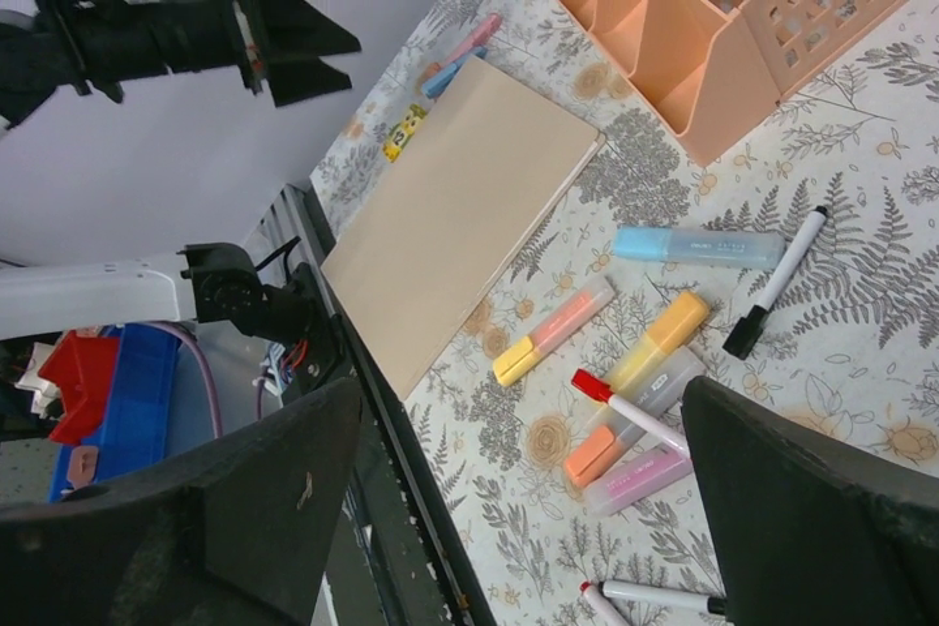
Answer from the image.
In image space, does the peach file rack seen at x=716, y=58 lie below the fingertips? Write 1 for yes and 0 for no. 0
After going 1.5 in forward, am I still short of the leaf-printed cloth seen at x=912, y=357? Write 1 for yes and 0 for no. 1
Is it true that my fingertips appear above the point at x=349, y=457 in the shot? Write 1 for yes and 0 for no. 1
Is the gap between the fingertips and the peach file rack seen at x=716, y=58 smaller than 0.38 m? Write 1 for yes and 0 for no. 1
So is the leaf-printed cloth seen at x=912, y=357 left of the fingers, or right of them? right
